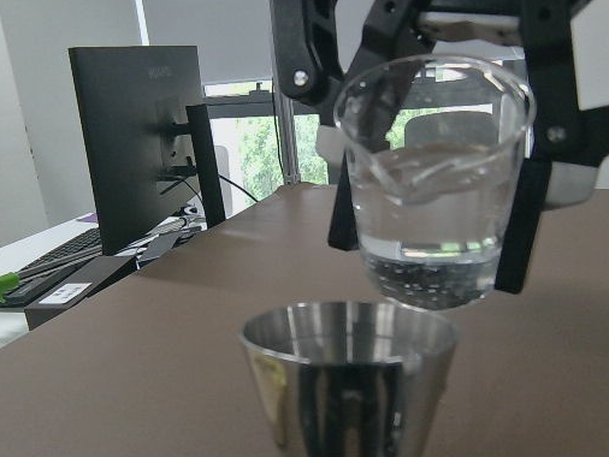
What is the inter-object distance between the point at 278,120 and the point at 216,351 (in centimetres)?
80.5

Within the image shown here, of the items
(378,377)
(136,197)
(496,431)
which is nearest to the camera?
(378,377)

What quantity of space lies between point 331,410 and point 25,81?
2.422m

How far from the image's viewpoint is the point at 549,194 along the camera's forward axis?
0.532 ft

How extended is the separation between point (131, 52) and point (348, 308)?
944 mm

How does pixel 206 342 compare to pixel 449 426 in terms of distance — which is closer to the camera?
pixel 449 426

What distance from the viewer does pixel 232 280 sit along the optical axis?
0.821 m

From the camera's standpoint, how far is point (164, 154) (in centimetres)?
107.3

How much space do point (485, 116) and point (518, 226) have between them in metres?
0.038

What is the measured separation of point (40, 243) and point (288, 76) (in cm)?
144.2

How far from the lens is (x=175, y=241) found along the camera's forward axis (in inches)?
46.60

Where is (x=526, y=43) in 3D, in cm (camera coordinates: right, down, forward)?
(6.2, -5.1, 15.6)

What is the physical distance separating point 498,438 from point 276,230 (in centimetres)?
64.2

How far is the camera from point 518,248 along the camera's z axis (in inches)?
6.62

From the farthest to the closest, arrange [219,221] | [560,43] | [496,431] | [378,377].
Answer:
[219,221], [496,431], [560,43], [378,377]

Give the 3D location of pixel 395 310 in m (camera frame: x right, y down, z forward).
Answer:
(0.022, 0.020, 0.136)

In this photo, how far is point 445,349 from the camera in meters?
0.113

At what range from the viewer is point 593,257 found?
2.562 feet

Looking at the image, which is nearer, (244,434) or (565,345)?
(244,434)

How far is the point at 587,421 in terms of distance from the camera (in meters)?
0.459

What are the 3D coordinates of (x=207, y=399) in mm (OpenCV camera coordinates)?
(-94, 166, 539)

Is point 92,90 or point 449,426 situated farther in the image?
point 92,90

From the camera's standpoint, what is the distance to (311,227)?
1.030 m
